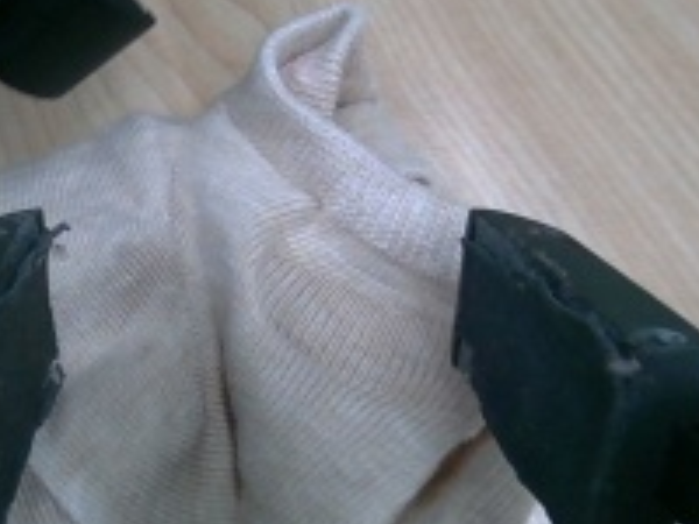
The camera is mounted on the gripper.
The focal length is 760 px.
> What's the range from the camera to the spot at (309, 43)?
4.6 in
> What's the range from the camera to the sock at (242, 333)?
3.7 in
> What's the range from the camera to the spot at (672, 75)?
6.6 in
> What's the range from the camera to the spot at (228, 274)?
3.8 in
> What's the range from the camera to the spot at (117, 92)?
6.5 in
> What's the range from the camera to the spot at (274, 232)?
3.9 in
